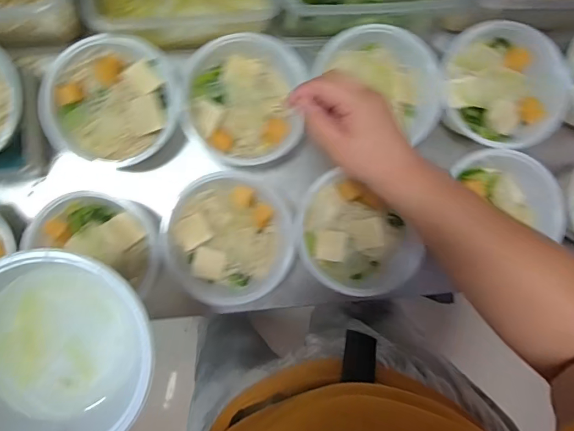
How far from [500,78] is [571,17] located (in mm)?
180

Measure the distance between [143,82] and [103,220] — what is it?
7.45 inches

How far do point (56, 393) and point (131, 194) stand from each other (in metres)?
0.580

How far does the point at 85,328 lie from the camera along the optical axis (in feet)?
1.379

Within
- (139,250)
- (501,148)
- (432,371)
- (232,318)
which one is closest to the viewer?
(432,371)

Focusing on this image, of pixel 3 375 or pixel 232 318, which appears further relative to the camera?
pixel 232 318

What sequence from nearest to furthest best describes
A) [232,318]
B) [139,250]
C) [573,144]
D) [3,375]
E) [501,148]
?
[3,375], [139,250], [501,148], [573,144], [232,318]

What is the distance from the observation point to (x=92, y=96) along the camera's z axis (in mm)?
534

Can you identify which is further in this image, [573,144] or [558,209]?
[573,144]

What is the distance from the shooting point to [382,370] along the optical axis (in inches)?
18.74

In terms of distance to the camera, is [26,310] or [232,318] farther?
[232,318]

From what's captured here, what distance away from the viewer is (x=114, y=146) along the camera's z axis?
0.537 m

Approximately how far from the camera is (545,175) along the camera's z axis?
24.02 inches

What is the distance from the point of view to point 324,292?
2.095 feet

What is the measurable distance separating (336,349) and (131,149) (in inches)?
13.89

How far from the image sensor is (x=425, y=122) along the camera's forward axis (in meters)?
0.592

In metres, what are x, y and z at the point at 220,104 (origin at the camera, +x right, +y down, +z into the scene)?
(-0.091, -0.146, 0.555)

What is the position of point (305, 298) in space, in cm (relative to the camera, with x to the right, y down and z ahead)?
(2.1, 12.0, 64.1)

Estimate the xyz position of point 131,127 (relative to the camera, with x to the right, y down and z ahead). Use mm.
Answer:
(-207, -116, 539)

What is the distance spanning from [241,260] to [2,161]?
0.330 metres

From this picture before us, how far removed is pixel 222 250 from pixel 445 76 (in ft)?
1.215

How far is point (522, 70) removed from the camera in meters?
0.619

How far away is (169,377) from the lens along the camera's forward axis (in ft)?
4.225
